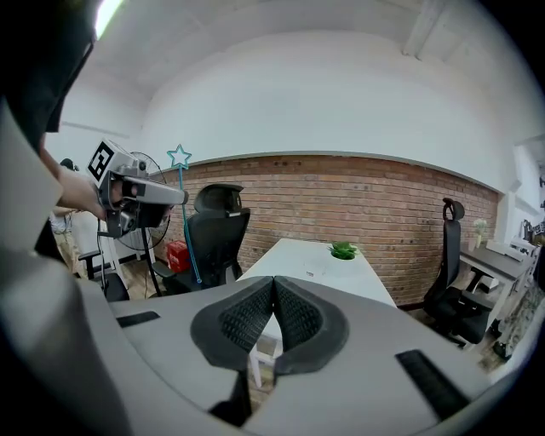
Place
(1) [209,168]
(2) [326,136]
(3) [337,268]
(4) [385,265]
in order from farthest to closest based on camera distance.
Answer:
(1) [209,168] > (4) [385,265] > (2) [326,136] > (3) [337,268]

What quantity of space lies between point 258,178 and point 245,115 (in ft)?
1.913

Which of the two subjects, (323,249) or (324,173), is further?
(324,173)

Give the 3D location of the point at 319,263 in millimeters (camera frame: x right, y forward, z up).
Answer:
(252, 651, -265)

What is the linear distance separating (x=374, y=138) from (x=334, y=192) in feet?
1.665

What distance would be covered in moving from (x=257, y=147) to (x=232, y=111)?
493mm

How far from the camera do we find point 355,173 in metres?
0.890

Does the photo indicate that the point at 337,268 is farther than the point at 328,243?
No

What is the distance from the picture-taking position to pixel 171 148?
1.276 m

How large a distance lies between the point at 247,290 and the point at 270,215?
1043 mm

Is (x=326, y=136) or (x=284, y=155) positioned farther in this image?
(x=284, y=155)

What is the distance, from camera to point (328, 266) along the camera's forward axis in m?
0.609

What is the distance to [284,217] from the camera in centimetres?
108.2

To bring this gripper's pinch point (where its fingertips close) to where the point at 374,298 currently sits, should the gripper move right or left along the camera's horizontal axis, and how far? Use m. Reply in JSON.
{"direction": "right", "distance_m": 0.371}

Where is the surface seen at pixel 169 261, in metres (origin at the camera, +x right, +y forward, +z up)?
(-1.339, 1.355, -0.613)

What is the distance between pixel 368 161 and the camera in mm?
848

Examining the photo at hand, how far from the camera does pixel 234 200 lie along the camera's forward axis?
0.716 meters

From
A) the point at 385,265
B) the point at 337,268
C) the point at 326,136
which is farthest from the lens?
the point at 385,265

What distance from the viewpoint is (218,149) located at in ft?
3.550

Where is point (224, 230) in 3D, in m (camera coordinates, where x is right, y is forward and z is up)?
(-0.300, 0.761, -0.097)

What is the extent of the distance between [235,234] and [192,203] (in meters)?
0.876

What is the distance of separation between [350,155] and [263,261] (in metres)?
0.943

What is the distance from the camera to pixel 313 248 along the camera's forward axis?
88.5 centimetres

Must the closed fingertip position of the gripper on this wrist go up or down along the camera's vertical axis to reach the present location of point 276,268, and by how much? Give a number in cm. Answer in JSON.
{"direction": "down", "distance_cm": 21.0}

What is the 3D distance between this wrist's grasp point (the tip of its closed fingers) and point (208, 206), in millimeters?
655

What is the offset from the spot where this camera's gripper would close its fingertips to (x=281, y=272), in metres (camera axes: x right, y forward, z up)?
(0.045, 0.455, -0.215)

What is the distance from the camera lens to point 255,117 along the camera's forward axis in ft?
3.063
